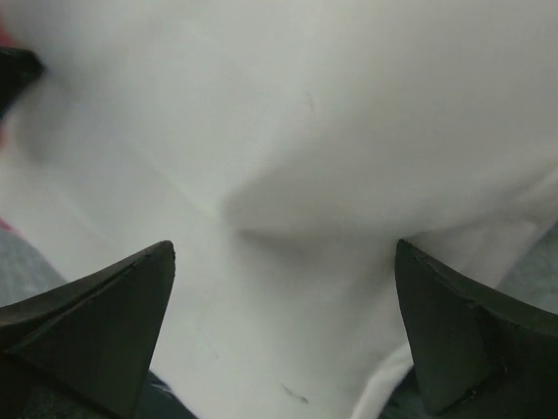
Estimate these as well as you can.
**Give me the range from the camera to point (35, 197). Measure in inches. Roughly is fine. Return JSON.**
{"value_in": 10}

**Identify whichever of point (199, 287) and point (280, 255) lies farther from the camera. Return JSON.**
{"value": "point (199, 287)"}

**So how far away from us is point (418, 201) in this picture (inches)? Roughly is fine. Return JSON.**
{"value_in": 6}

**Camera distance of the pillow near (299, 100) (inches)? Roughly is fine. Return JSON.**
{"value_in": 6}

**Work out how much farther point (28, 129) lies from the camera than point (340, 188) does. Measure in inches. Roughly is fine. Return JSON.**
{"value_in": 4}

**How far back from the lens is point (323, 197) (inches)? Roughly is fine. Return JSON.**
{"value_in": 6}

